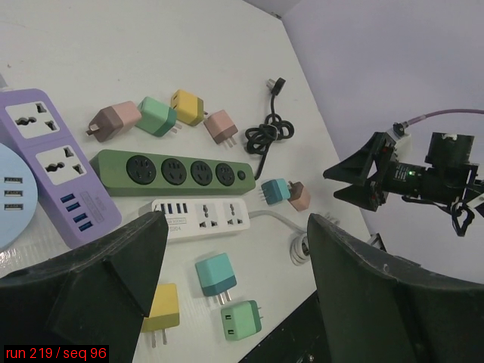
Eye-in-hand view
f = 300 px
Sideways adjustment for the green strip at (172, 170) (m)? 0.089 meters to the left
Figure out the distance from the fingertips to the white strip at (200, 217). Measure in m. 0.238 meters
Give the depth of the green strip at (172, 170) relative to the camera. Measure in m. 0.374 meters
